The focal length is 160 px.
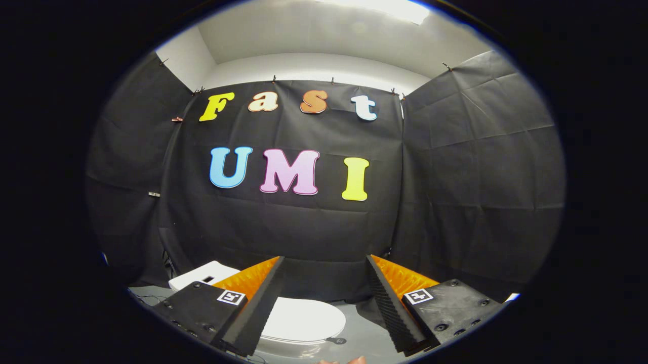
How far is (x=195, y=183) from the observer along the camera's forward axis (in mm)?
907

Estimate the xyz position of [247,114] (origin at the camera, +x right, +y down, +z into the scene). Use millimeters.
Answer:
(-622, -626, 1029)

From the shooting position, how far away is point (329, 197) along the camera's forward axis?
3.330 ft

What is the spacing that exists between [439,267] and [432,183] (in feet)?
1.927

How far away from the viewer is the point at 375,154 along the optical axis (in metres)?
1.089

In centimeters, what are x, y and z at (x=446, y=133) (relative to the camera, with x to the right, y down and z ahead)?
(73.7, -37.1, 77.1)

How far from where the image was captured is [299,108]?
1.085 meters

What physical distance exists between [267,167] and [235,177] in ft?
0.788

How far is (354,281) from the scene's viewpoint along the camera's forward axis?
38.03 inches

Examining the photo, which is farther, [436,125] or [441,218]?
[436,125]

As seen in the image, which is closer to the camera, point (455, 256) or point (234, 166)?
point (455, 256)

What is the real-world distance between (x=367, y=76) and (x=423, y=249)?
1.769 m

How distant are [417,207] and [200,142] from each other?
167.7cm

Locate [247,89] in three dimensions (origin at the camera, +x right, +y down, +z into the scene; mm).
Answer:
(-716, -967, 1053)

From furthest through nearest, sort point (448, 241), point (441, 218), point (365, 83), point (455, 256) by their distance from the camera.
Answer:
point (365, 83), point (441, 218), point (448, 241), point (455, 256)

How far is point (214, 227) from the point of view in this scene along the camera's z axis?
903 mm

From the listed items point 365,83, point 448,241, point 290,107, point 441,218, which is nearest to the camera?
point 448,241

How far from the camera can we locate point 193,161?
0.919 meters

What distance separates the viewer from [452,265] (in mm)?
561

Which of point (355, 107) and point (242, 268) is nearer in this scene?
point (242, 268)

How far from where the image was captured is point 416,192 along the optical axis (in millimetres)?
955

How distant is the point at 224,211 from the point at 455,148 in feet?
5.017

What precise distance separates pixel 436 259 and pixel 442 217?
281 millimetres
